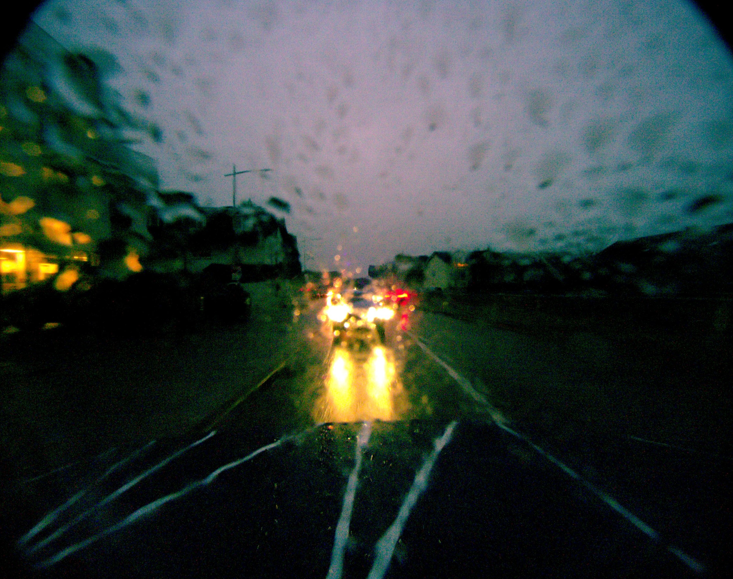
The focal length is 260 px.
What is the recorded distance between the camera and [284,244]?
1350 inches

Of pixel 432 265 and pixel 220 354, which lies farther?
pixel 432 265

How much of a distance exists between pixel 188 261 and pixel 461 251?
47.0 metres

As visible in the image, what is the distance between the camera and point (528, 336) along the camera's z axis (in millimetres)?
8160

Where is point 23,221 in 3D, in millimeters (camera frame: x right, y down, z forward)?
(-11762, -2431, 8803)

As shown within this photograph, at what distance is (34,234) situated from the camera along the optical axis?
908cm

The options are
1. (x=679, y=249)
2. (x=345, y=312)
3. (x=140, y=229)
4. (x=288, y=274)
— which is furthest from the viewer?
(x=679, y=249)

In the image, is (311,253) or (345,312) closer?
(345,312)

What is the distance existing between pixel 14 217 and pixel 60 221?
1.58 meters

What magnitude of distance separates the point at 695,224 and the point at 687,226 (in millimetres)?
629

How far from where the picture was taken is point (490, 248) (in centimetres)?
4556

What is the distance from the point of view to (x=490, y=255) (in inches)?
1812

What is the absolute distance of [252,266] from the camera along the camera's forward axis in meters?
24.5

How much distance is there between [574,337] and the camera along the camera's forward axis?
722cm

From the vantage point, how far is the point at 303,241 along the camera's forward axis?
112 feet

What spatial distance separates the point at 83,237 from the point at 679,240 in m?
51.4

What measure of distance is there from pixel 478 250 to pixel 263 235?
37.9m

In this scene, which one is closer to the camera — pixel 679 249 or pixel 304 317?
pixel 304 317

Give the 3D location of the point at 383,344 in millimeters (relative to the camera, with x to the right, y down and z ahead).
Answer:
(487, 1571, 7834)

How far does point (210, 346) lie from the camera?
731 centimetres

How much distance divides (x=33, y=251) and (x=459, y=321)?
17471 mm

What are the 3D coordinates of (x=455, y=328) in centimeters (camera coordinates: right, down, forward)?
(349, 145, 1027)

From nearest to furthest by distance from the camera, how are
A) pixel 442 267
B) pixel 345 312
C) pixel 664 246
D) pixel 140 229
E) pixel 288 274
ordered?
pixel 345 312 → pixel 140 229 → pixel 288 274 → pixel 664 246 → pixel 442 267
